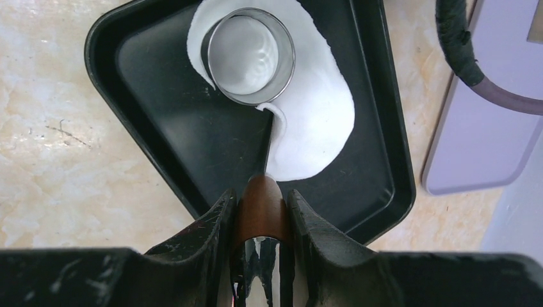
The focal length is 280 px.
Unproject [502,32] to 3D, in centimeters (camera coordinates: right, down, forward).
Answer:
(28.2, -15.0, 33.3)

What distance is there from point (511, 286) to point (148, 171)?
25.9cm

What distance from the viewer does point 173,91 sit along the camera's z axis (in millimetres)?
232

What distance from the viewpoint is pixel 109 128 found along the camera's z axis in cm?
22.6

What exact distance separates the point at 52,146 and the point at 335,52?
0.259m

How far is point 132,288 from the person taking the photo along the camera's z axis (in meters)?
0.034

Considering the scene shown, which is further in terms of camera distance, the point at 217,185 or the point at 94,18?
the point at 217,185

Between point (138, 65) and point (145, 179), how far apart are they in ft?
0.328

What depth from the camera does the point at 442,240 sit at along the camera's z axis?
1.537ft

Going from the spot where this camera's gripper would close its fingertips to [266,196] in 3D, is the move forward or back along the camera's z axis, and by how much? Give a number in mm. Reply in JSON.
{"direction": "back", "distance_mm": 27}

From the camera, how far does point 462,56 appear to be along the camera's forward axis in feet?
0.338

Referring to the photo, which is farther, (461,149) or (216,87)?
(461,149)

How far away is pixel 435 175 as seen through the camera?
389mm

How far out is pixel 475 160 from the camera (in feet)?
1.338

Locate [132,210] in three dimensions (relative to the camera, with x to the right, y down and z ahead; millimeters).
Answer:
(-131, 51, 259)

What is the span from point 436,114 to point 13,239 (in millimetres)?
462

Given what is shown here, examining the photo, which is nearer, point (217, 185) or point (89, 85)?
point (89, 85)

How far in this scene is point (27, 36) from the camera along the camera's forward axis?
0.187 metres

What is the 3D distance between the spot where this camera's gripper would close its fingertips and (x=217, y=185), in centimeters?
14.1

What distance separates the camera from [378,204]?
14.57 inches

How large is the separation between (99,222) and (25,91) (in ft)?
0.402

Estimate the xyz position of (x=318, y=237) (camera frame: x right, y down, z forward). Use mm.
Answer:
(14, 25, 83)

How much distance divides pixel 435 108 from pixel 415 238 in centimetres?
21.3

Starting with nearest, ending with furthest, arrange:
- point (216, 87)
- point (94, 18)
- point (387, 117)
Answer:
point (94, 18), point (216, 87), point (387, 117)

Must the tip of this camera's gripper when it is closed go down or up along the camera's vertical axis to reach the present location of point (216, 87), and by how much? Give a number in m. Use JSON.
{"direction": "up", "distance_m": 0.080}

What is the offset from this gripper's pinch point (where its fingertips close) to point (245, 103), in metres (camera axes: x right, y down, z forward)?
(-0.019, -0.067, 0.097)

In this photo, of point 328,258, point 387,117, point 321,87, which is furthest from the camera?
point 387,117
